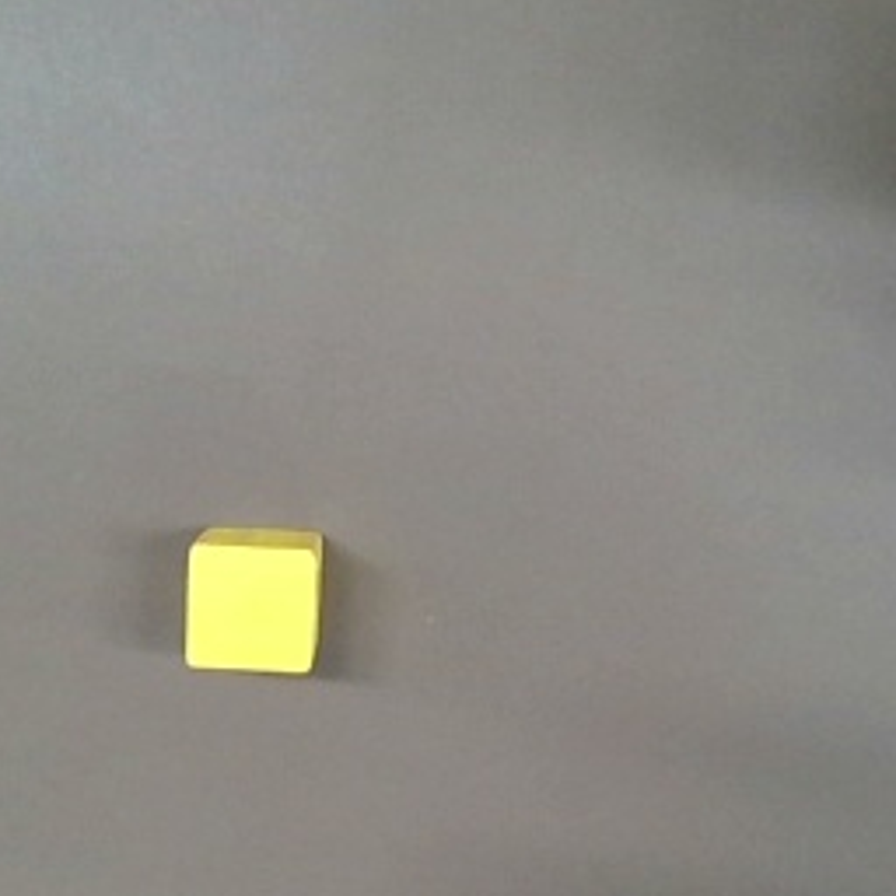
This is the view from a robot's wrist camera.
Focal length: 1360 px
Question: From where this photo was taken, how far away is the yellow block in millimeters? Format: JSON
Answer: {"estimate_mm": 523}

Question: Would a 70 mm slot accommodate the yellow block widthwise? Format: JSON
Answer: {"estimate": true}

